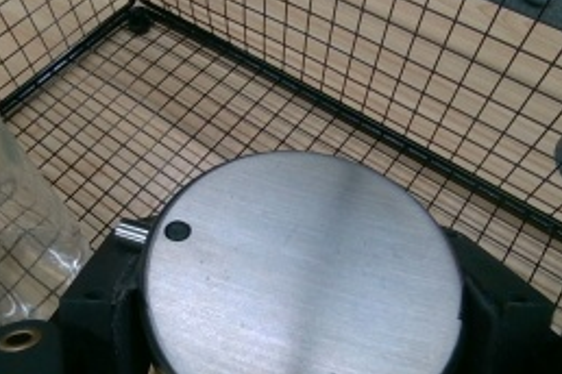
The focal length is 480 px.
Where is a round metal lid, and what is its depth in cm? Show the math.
Pixel: (303, 285)
Opposite edges: (147, 297), (460, 297)
Apparent size = 460 - 147 = 313 px
Physical size: about 4.6 cm
Depth = focal length * physical size / apparent size = 480 * 4.6 / 313 = 7.1 cm
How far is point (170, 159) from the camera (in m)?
0.243
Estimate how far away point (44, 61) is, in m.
0.285
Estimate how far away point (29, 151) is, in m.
0.249
